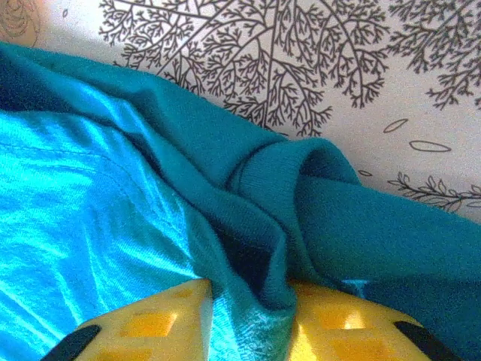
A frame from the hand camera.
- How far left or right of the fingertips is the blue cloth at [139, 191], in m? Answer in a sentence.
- The lateral shift required before the jaws line up with the blue cloth at [139, 191] is 0.036 m to the left.
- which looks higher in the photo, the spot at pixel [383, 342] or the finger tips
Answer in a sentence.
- In the photo, the finger tips appear higher than the spot at pixel [383, 342].
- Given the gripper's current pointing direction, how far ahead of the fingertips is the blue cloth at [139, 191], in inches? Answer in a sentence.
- Depth-wise, along the approach, the blue cloth at [139, 191] lies in front of the fingers by 0.8 in.
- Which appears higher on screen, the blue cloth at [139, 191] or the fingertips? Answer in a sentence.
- The blue cloth at [139, 191] is higher in the photo.
